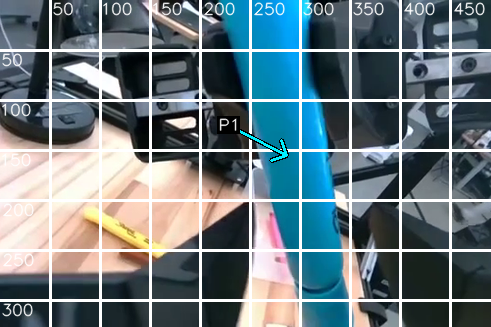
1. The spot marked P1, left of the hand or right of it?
left
